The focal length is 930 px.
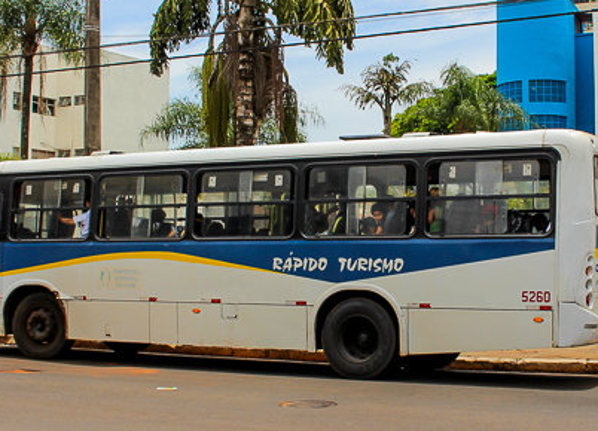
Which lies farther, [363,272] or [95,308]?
[95,308]

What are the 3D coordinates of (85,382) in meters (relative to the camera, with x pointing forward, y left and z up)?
(12.00, 2.66, -2.10)

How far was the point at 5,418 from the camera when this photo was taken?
30.3 ft

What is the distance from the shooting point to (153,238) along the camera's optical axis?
13954mm

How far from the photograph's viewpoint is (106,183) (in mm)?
14465

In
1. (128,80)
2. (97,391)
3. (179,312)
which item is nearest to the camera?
(97,391)

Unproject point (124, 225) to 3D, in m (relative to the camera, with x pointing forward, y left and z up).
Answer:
(14.26, 2.60, -0.14)

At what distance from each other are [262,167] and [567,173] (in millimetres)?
4297

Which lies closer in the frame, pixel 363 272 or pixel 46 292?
pixel 363 272

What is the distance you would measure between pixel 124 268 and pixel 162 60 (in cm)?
906

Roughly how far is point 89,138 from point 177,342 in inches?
258

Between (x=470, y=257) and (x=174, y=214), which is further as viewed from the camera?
(x=174, y=214)

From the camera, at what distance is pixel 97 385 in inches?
461

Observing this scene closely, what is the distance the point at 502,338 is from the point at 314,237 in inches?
114

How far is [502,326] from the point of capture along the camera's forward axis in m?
11.2

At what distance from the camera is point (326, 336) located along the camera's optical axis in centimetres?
1234

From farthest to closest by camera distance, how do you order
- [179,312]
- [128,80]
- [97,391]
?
[128,80]
[179,312]
[97,391]

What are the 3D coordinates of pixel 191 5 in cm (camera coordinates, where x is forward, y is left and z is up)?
(2153, 243, 479)

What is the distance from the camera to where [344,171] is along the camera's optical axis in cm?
1248

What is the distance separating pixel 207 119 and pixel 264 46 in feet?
9.15

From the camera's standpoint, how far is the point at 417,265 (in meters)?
11.8

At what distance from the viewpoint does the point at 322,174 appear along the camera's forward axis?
1263 cm

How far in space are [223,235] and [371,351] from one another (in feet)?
8.99
